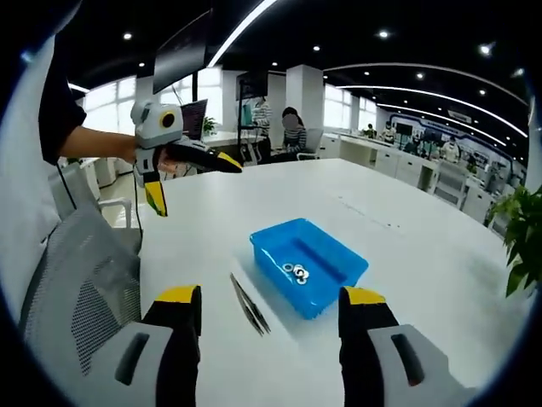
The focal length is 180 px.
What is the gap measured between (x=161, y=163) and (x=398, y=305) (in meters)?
0.477

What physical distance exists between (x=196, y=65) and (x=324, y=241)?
848mm

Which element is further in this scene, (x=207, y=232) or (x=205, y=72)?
(x=205, y=72)

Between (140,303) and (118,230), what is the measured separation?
2.191 feet

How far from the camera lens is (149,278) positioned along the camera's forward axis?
0.245 m

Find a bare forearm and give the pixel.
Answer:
[93, 144]

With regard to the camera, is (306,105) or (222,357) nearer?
(222,357)

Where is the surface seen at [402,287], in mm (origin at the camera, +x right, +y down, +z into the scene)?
(240, 151, 236)

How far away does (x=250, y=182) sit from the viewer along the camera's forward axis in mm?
689

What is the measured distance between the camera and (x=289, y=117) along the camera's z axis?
210.0 centimetres

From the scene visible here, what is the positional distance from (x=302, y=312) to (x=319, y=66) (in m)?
5.123

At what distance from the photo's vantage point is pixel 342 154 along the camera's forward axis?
10.015 ft

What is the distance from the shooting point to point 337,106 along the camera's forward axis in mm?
4923

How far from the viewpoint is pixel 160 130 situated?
0.217 m

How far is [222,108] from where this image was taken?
12.857ft

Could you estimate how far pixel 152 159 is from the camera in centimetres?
21.1

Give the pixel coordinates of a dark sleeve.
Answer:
[58,101]

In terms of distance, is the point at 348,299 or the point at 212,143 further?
the point at 212,143

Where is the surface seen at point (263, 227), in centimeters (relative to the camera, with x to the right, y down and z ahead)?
(-1.7, 5.5, 41.6)
